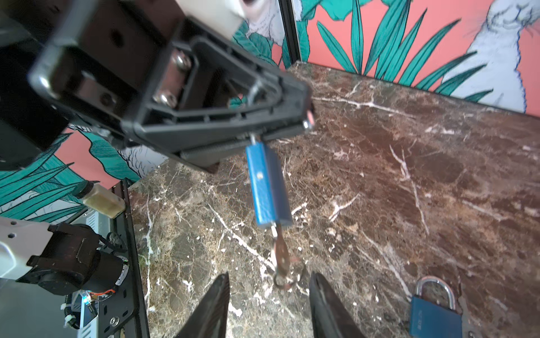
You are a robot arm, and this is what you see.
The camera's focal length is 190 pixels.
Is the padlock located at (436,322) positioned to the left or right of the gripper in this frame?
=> Right
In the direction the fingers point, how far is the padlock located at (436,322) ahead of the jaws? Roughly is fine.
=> 56mm
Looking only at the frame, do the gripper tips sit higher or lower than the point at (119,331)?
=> Higher
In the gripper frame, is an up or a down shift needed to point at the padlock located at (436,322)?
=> Down
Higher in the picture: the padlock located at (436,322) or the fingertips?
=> The fingertips
